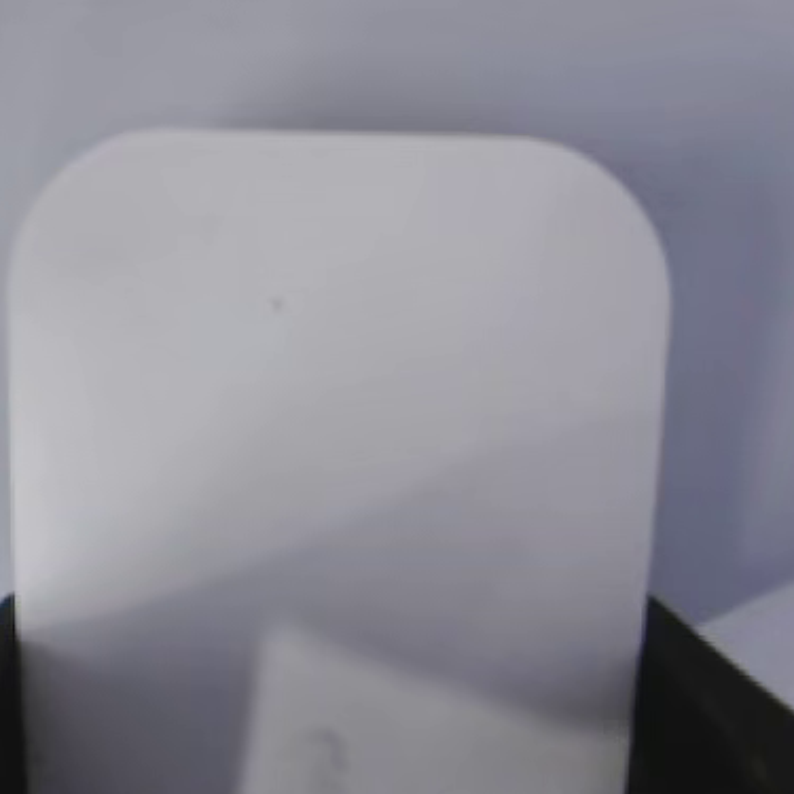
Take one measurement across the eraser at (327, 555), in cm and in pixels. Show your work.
True size ≈ 6.0 cm
Edge pixels: (13, 555), (648, 555)
Apparent size = 648 − 13 = 635 px
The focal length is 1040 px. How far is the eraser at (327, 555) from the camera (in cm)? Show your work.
Depth = focal length × true size ÷ apparent size = 1040 × 6.0 ÷ 635 = 9.8 cm
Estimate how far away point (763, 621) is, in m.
0.146
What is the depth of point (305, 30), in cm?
12.4
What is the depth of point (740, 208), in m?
0.129
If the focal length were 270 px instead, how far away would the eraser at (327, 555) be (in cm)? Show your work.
Depth = focal length × true size ÷ apparent size = 270 × 6.0 ÷ 635 = 2.6 cm
